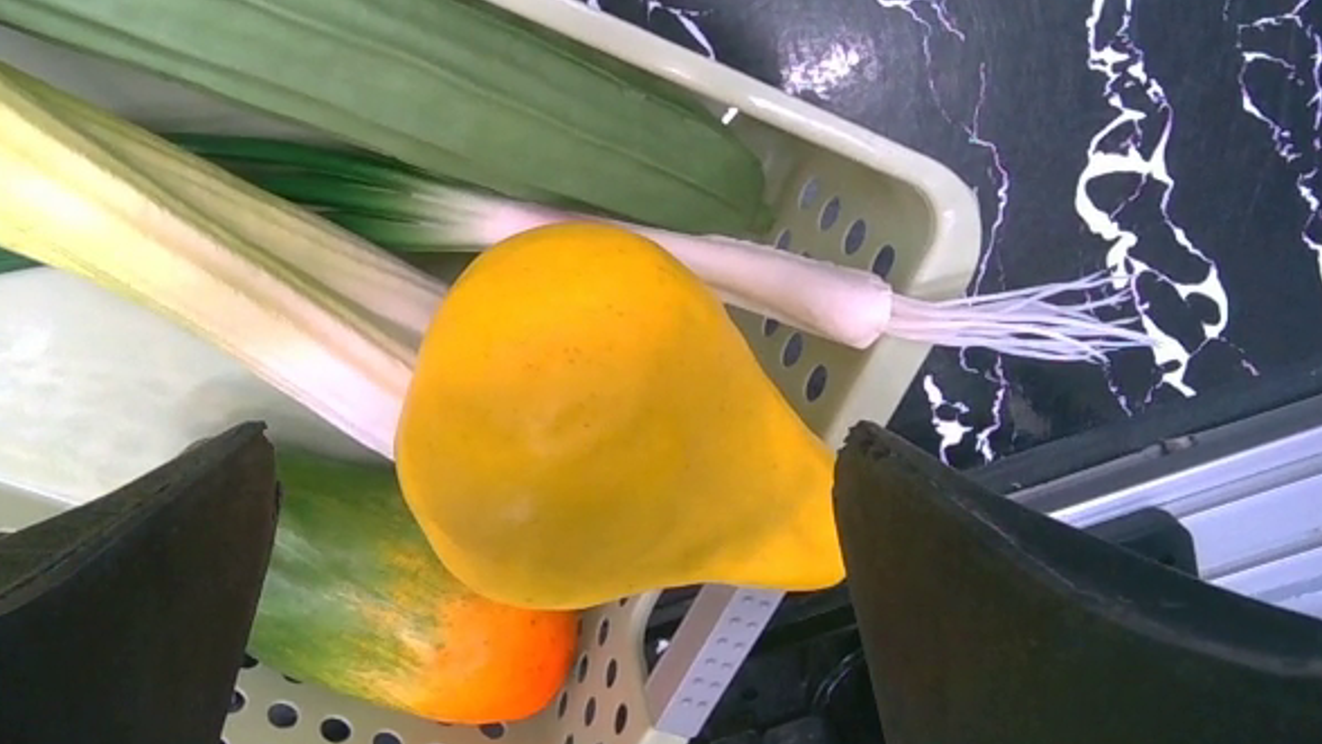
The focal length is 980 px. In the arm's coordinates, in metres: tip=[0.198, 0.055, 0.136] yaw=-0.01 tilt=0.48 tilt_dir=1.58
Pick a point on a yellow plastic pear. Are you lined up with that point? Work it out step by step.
Yellow plastic pear: pixel (590, 419)
Going straight down, the gripper lands at: (553, 432)
Gap right in the image: about 0.006 m
Gap up in the image: about 0.002 m
Image right, in the arm's axes = (cos(yaw), sin(yaw)) = (cos(-0.01), sin(-0.01)) = (1.000, -0.010)
Image up, in the arm's axes = (-sin(yaw), cos(yaw)) = (0.010, 1.000)
Move = gap right * image right + gap up * image up = 0.006 * (1.000, -0.010) + 0.002 * (0.010, 1.000) = (0.006, 0.002) m
Goal = tip + move = (0.198, 0.055) + (0.006, 0.002) = (0.204, 0.057) m
Length of the move = sqrt(0.006^2 + 0.002^2) = 0.006 m
Lined up (within 0.02 m)? 0.006 < 0.02, so yes
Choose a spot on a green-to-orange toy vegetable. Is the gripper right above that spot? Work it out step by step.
Green-to-orange toy vegetable: pixel (387, 612)
Going straight down, the gripper lands at: (553, 432)
Gap right in the image: about -0.042 m
Gap up in the image: about -0.089 m
Image right, in the arm's axes = (cos(yaw), sin(yaw)) = (cos(-0.01), sin(-0.01)) = (1.000, -0.010)
Image up, in the arm's axes = (-sin(yaw), cos(yaw)) = (0.010, 1.000)
Move = gap right * image right + gap up * image up = -0.042 * (1.000, -0.010) + (-0.089) * (0.010, 1.000) = (-0.043, -0.089) m
Goal = tip + move = (0.198, 0.055) + (-0.043, -0.089) = (0.155, -0.034) m
Length of the move = sqrt((-0.043)^2 + (-0.089)^2) = 0.099 m
Lined up (within 0.02 m)? 0.099 >= 0.02, so no
